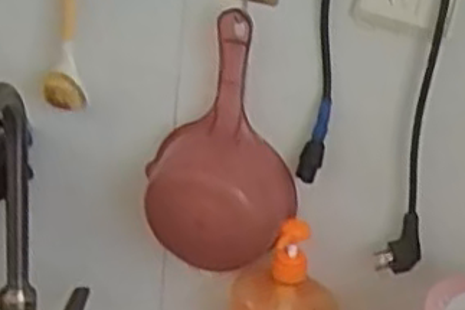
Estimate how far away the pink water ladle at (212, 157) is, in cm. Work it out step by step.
Opposite edges: (217, 17), (276, 239)
Actual size ≈ 24.1 cm
Apparent size = √((276 − 217)² + (239 − 17)²) = 230 px
Focal length ≈ 830 px
Depth = focal length × actual size ÷ apparent size = 830 × 24.1 ÷ 230 = 87.0 cm
